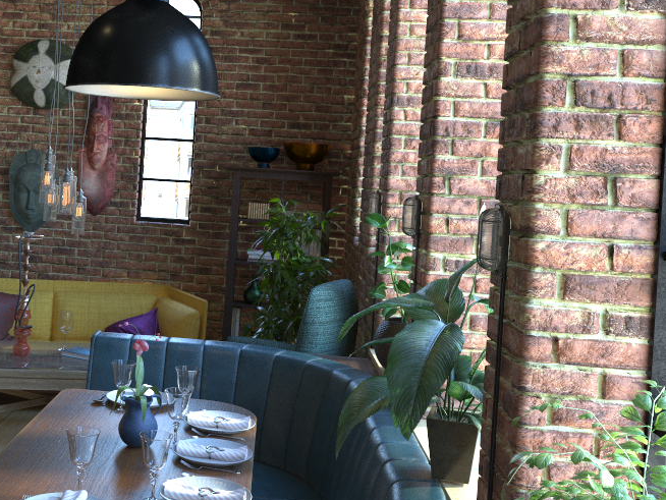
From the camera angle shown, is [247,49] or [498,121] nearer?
[498,121]

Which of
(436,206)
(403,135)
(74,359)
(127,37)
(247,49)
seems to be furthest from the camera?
(247,49)

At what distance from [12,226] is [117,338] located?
2.86 metres

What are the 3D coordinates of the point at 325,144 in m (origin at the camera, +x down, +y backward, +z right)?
(-0.77, -6.62, -0.06)

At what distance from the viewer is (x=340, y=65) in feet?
21.6

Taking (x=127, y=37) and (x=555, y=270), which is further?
(x=127, y=37)

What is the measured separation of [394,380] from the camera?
230cm

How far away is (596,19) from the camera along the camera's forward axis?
6.22 feet

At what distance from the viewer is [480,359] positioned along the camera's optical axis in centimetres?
254

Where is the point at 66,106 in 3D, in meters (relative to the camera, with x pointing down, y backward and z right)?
(-1.07, -6.48, -1.98)

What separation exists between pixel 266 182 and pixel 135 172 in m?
0.98

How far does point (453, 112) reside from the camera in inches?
123

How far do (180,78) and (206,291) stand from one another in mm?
4043

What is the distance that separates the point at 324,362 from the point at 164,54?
1.75 m

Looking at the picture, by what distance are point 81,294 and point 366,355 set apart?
2.47 m

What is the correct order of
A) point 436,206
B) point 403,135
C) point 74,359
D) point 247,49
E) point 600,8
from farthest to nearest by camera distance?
point 247,49 → point 74,359 → point 403,135 → point 436,206 → point 600,8

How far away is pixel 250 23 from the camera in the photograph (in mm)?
6518

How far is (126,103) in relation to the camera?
21.4 feet

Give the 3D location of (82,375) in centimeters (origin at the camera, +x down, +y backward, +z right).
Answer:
(68, -478, -134)

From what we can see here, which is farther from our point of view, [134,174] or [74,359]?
[134,174]

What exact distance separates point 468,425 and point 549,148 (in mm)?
886

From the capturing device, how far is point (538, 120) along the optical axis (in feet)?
6.27

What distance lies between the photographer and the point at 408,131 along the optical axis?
4321 mm
